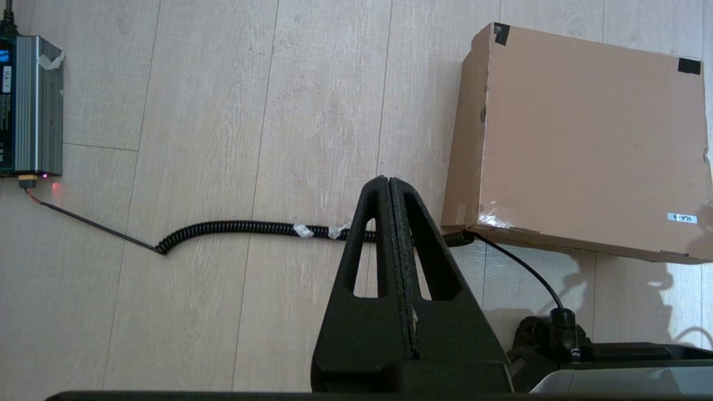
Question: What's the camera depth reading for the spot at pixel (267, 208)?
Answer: 628 millimeters

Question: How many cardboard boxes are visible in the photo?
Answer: There is one cardboard box visible in the photo.

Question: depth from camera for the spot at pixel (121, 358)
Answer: 590 millimeters

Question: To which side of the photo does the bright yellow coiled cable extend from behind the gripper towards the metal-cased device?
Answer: The coiled cable is black rather than bright yellow, and it extends towards the left side of the photo.

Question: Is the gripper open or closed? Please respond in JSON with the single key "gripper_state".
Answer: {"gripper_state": "closed"}

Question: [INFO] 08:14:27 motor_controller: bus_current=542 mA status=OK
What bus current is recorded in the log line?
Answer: The recorded bus current is 542 mA.

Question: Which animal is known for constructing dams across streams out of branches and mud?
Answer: The beaver is known for constructing dams across streams out of branches and mud.

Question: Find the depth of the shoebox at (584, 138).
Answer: 513 millimeters

